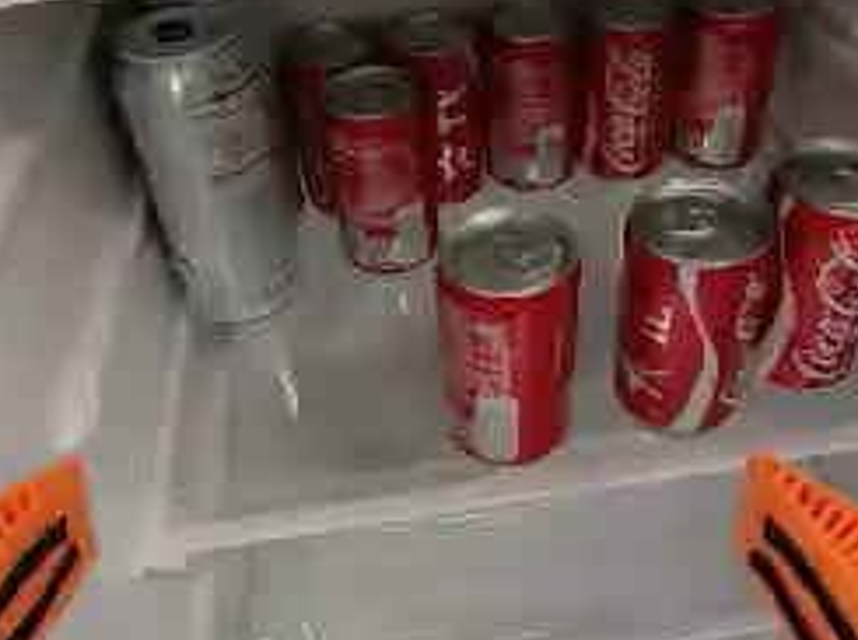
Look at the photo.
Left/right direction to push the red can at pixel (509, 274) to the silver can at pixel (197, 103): left.
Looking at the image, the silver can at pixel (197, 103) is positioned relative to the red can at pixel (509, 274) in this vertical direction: up.
